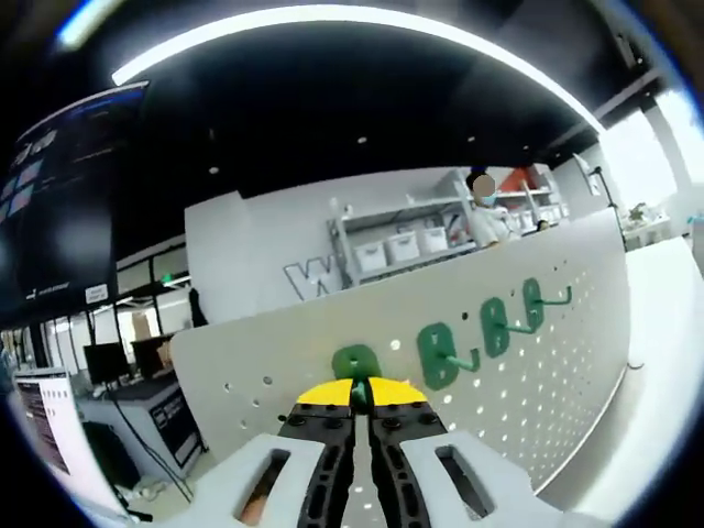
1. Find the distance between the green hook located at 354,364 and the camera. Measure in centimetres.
12.2 centimetres.
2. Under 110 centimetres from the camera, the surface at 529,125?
no
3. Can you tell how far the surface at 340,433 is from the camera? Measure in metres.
Approximately 0.062 metres.
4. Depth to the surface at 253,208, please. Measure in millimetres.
Roughly 2599 millimetres from the viewpoint.
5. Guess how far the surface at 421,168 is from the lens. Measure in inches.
Around 121.6 inches.
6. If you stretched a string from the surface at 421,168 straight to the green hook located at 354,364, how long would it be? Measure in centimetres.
Best guess: 347.2 centimetres.
